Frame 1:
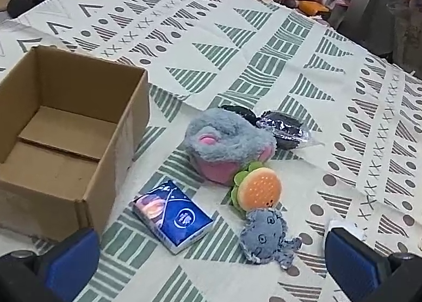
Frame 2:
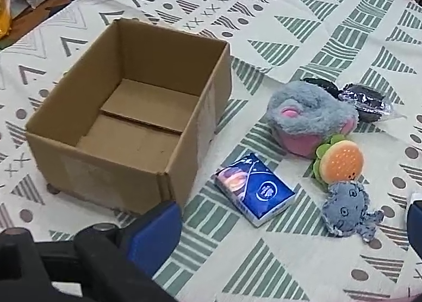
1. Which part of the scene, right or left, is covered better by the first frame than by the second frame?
right
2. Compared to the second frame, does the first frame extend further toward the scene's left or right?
right
